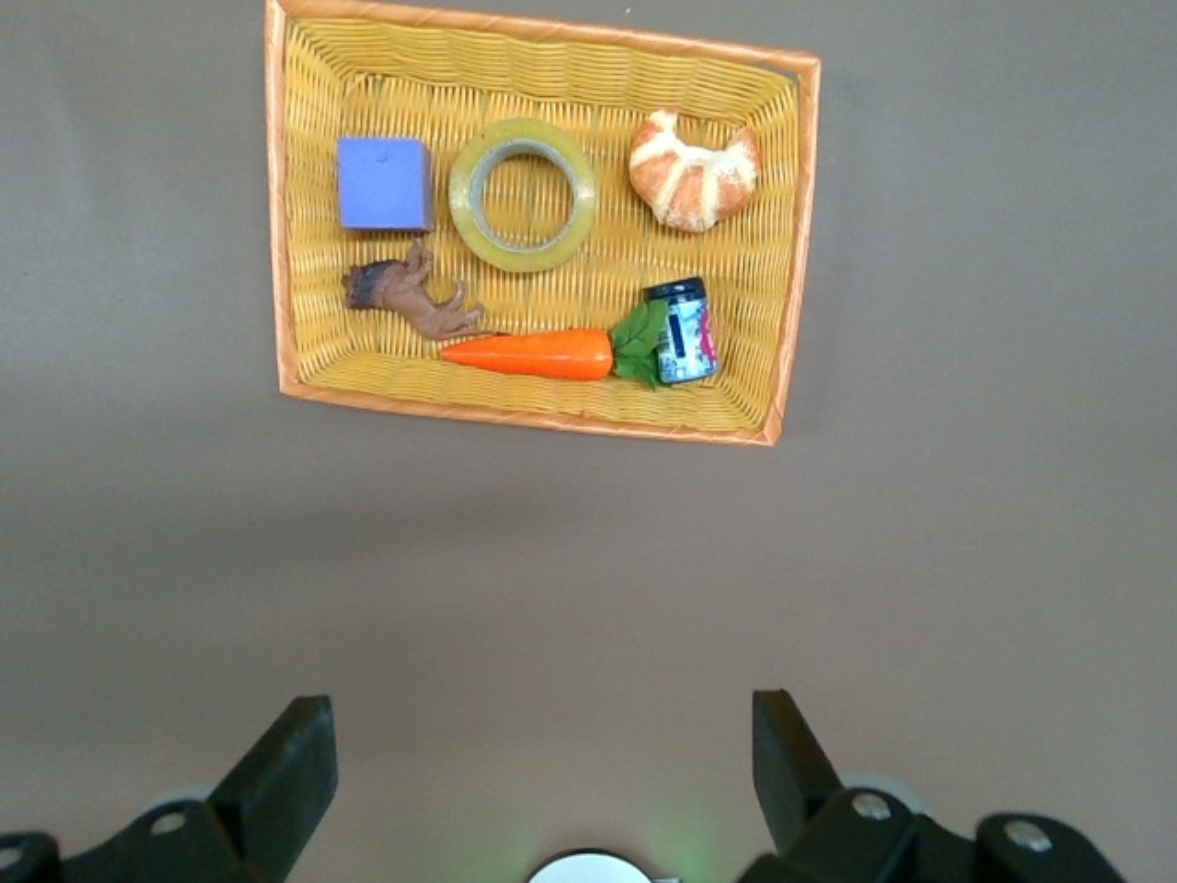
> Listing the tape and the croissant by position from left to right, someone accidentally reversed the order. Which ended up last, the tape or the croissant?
the tape
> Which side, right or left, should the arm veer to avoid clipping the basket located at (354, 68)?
right
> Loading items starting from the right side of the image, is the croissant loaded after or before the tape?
before
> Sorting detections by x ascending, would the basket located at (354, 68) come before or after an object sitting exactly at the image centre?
before
